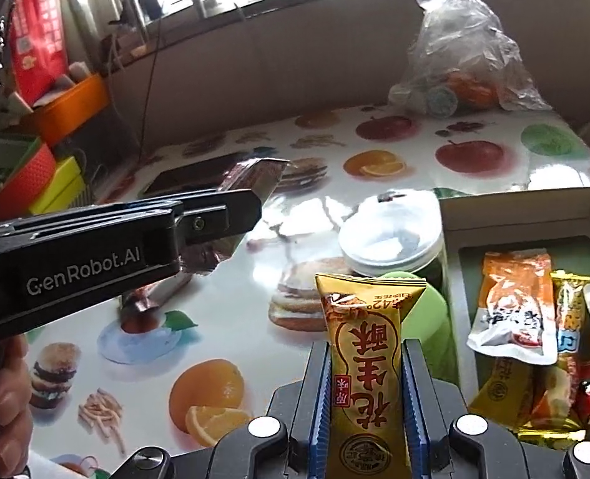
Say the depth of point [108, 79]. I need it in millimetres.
719
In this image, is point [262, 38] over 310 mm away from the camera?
Yes
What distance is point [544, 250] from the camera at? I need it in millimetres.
261
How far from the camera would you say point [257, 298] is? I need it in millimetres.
329
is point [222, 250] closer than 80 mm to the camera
No
